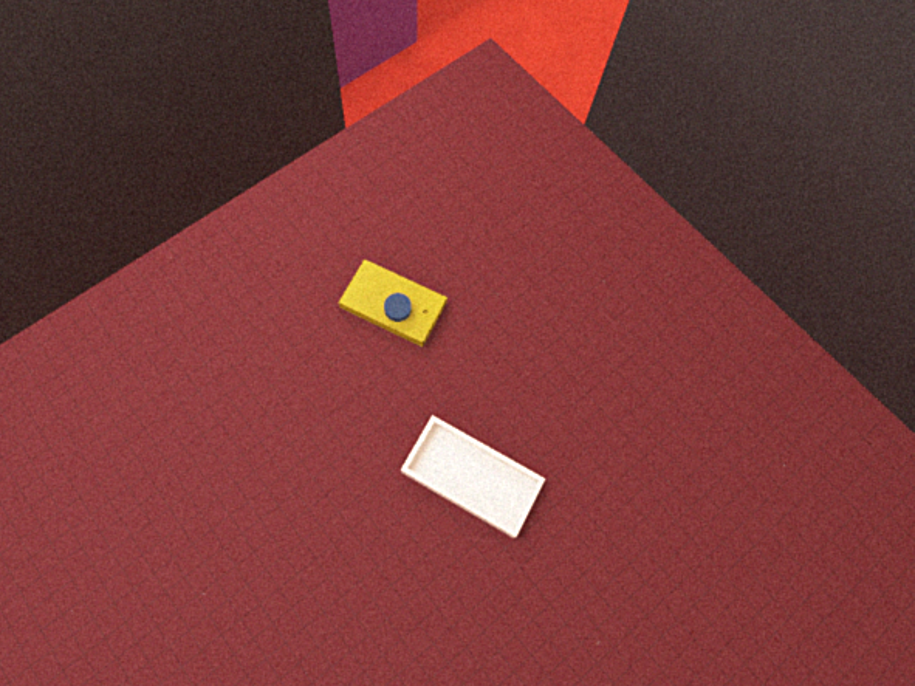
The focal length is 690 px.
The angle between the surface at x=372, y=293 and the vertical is 90°.
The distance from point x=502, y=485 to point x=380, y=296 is 18 cm.
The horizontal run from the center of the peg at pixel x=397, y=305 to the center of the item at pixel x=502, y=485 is 15 cm.
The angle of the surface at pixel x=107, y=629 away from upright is 90°.
